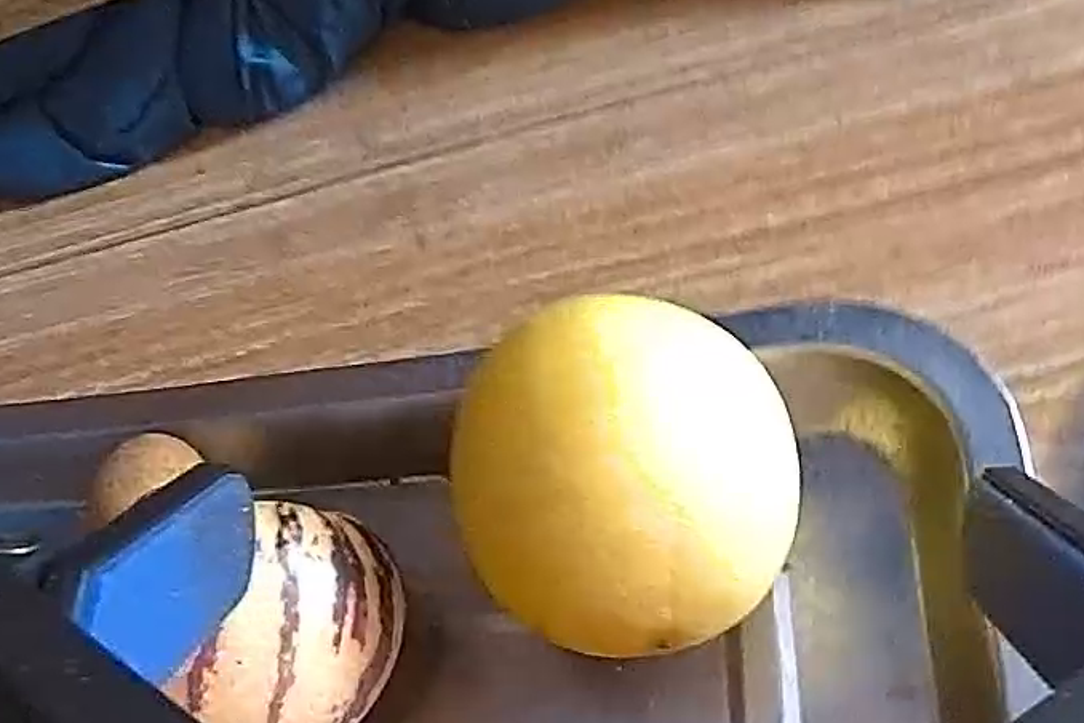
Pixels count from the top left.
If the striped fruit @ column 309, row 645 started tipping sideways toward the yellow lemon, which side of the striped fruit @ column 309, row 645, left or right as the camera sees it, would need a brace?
right
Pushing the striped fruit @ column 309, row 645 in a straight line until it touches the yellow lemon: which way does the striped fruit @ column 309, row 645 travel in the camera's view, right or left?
right
